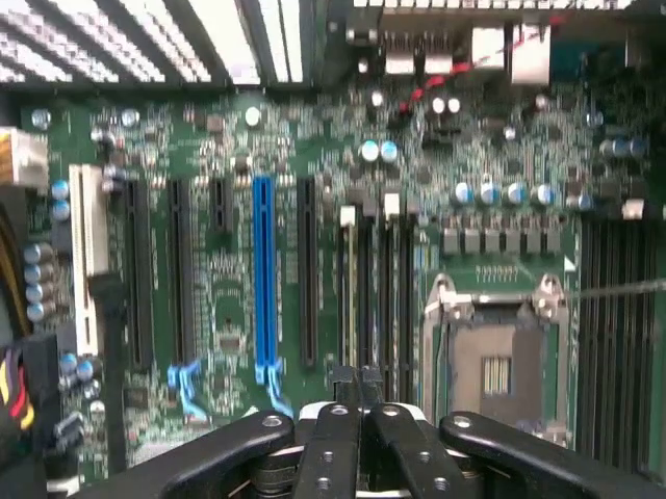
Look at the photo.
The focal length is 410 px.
**How far from the camera would you say the bare processor socket at 496,352 is in millimeters?**
208 mm

**How far apart, point to point, are pixel 390,229 and the bare processor socket at 496,352 in millimeters?**
84 mm

**Tell me how far it is between the green motherboard at 229,280 and pixel 71,478. In millimeters, please.**
128 mm

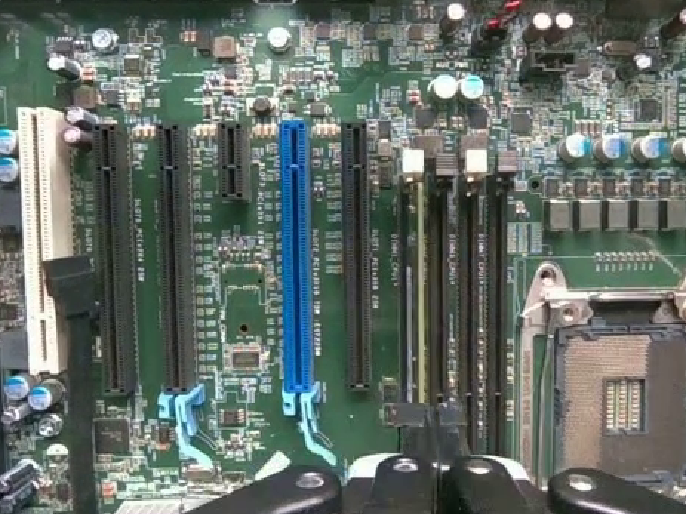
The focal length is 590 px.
**How far from the camera would you say the ram at 418,283 is in millimeters?**
203 mm

**How far apart, point to point, are the empty processor socket at 624,393 and the ram at 418,283 in millimeters?**
86 mm

**Tell me how far it is between pixel 208,339 and pixel 42,362. In millimeters, please.**
52 mm

